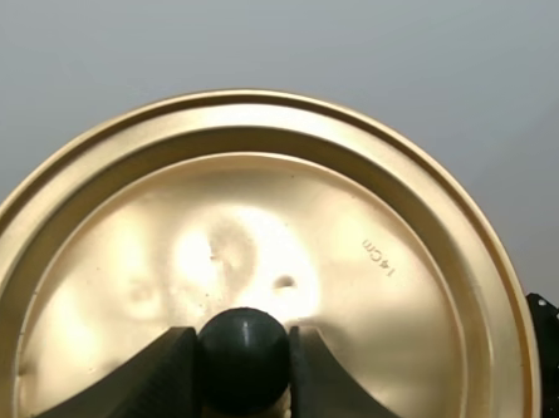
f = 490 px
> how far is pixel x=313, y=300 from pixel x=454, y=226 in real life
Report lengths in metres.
Taking depth into account, pixel x=454, y=226 and pixel x=313, y=300 are 0.048 metres apart.
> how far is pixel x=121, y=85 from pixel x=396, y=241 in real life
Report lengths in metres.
Taking depth into account, pixel x=396, y=241 and pixel x=121, y=85 are 0.317 metres apart.
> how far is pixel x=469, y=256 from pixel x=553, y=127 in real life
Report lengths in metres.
Taking depth into account, pixel x=553, y=127 and pixel x=469, y=256 are 0.413 metres apart.
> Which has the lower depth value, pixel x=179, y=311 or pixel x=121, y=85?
Depth-wise, of pixel x=179, y=311 and pixel x=121, y=85, the nearer is pixel x=179, y=311.
